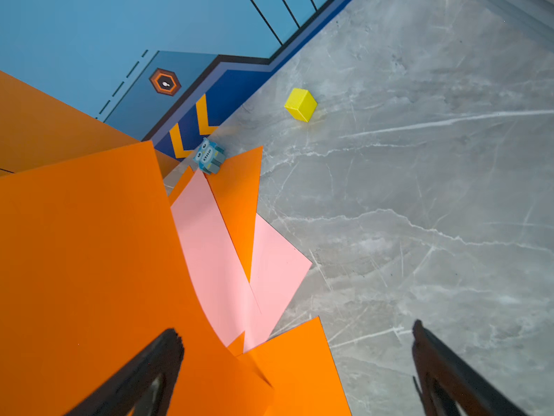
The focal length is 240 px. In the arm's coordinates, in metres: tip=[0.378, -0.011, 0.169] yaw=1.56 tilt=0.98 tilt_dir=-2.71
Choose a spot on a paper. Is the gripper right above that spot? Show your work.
Paper: pixel (292, 361)
Spot straight below the gripper: (390, 324)
Error right in the picture ≈ -0.110 m
Error up in the picture ≈ -0.038 m
Picture right, in the arm's axes = (cos(yaw), sin(yaw)) = (cos(1.56), sin(1.56)) = (0.011, 1.000)
Picture up, in the arm's axes = (-sin(yaw), cos(yaw)) = (-1.000, 0.011)
Move = error right × picture right + error up × picture up = -0.110 × (0.011, 1.000) + (-0.038) × (-1.000, 0.011) = (0.037, -0.110) m
Goal = tip + move = (0.378, -0.011) + (0.037, -0.110) = (0.415, -0.121) m
Distance to move = √(0.037² + (-0.110)²) = 0.116 m
Lined up (within 0.02 m)? 0.116 ≥ 0.02, so no
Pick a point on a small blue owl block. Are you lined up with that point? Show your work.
Small blue owl block: pixel (209, 156)
Spot straight below the gripper: (390, 324)
Error right in the picture ≈ -0.277 m
Error up in the picture ≈ 0.254 m
Picture right, in the arm's axes = (cos(yaw), sin(yaw)) = (cos(1.56), sin(1.56)) = (0.011, 1.000)
Picture up, in the arm's axes = (-sin(yaw), cos(yaw)) = (-1.000, 0.011)
Move = error right × picture right + error up × picture up = -0.277 × (0.011, 1.000) + 0.254 × (-1.000, 0.011) = (-0.257, -0.274) m
Goal = tip + move = (0.378, -0.011) + (-0.257, -0.274) = (0.121, -0.285) m
Distance to move = √((-0.257)² + (-0.274)²) = 0.376 m
Lined up (within 0.02 m)? 0.376 ≥ 0.02, so no
